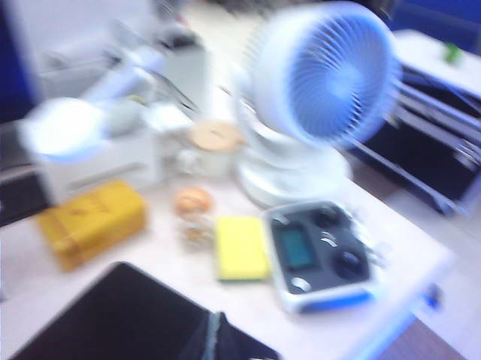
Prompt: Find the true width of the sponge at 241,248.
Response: It measures about 7.4 cm.

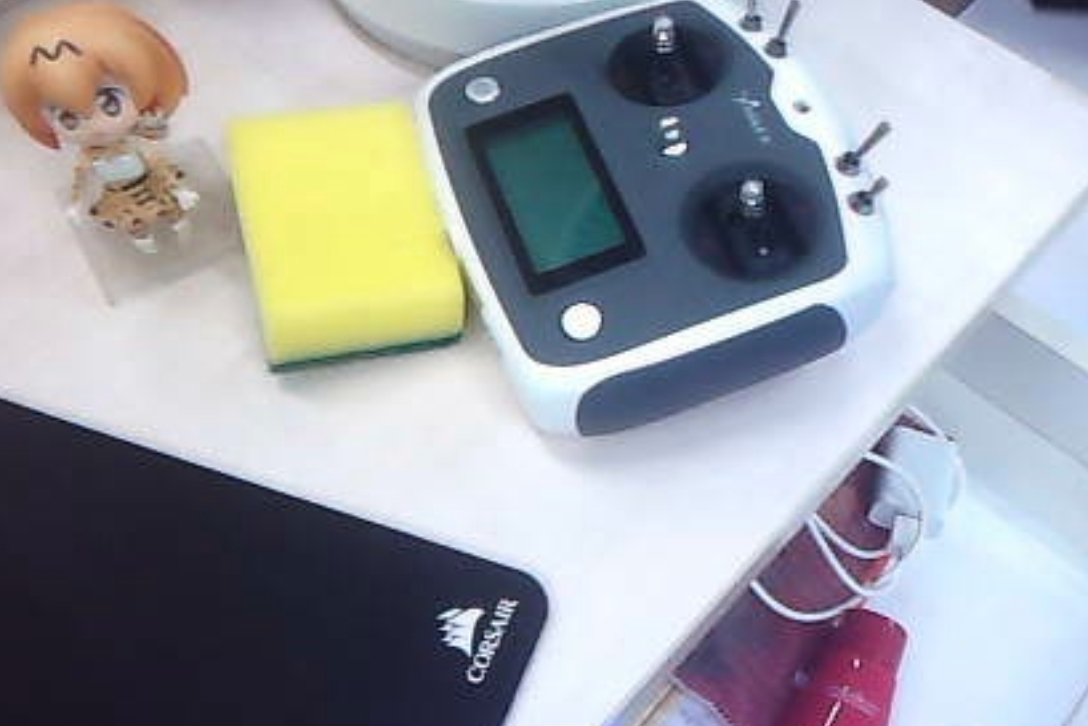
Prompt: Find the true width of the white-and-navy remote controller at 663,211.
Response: It measures about 14.7 cm.

